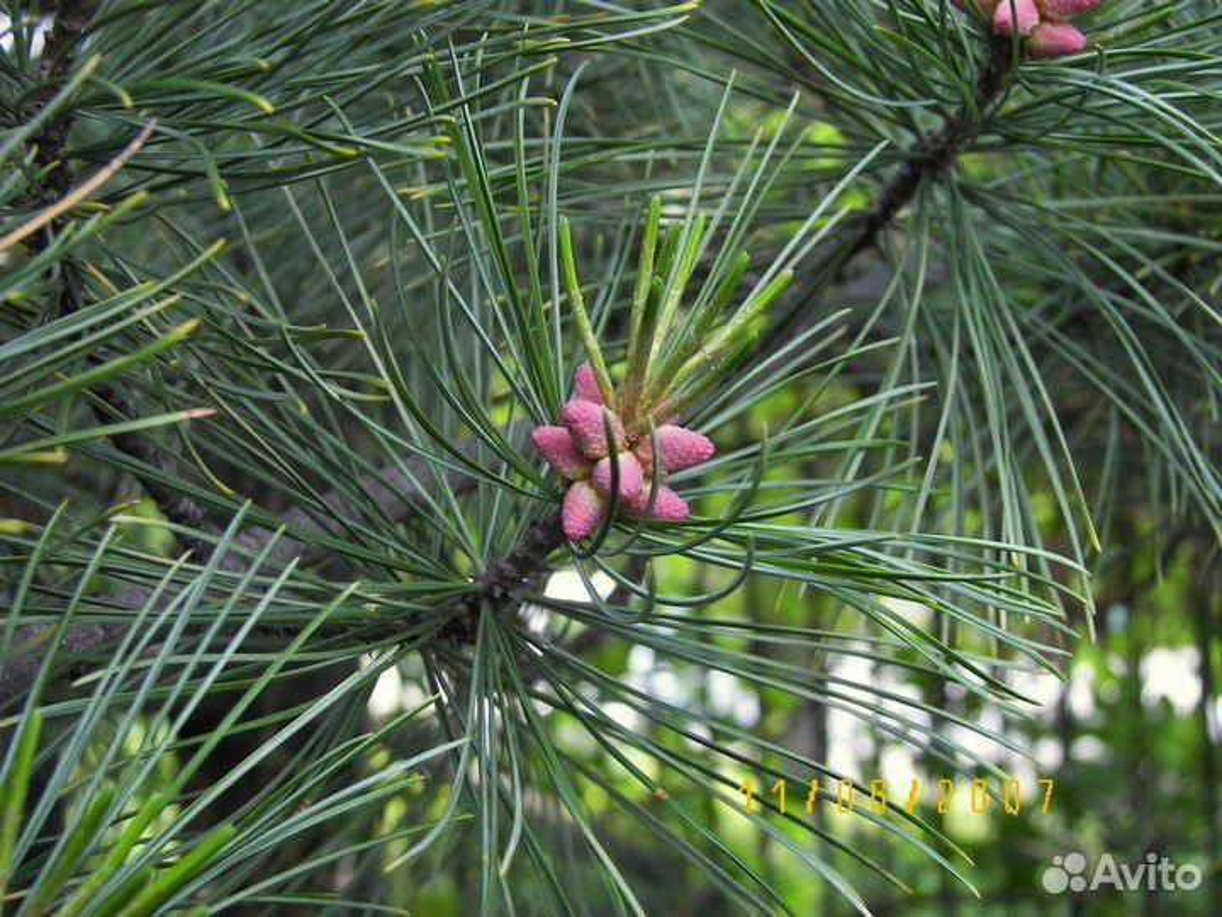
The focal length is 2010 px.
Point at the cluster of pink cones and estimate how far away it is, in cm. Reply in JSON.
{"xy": [616, 454], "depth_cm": 29.1}
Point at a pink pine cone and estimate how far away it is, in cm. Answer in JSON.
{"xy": [674, 449], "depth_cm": 31.6}
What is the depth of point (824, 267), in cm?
43.6
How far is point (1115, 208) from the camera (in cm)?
44.8
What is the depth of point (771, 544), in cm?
32.4
